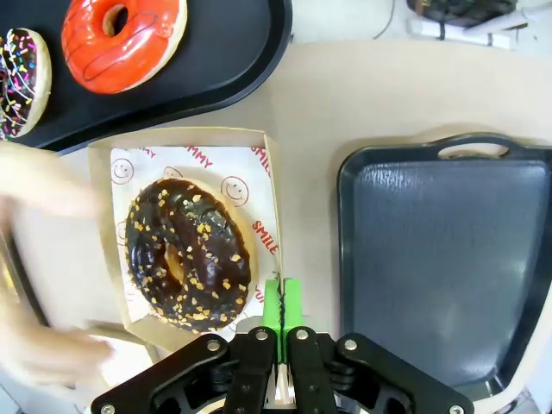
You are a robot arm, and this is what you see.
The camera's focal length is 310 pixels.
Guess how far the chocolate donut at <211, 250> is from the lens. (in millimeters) Roughly 164 millimeters
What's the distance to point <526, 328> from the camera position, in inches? Roughly 12.6 inches
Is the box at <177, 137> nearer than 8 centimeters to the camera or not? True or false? False
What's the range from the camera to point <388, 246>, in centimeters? Roughly 31.2 centimeters
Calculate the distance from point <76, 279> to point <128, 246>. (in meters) Roughly 0.290 meters
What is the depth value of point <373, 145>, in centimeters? Roughly 26.3 centimeters
